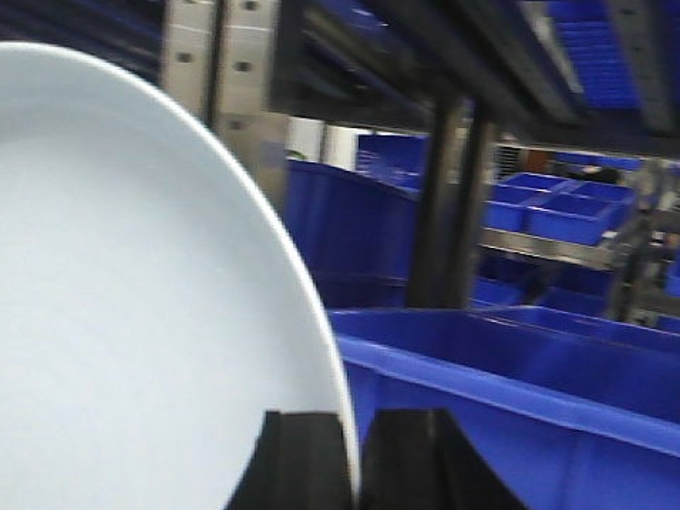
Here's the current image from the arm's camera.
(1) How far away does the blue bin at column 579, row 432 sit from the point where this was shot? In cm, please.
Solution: Estimated at 40.0 cm.
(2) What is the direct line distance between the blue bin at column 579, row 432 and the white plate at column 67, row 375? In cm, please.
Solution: It's about 31.4 cm.
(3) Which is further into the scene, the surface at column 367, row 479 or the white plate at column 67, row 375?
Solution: That's the white plate at column 67, row 375.
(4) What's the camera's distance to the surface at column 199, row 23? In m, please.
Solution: Looks like 0.566 m.
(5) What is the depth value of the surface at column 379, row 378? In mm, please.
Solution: Around 483 mm.
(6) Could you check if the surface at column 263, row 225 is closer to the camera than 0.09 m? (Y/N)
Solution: N
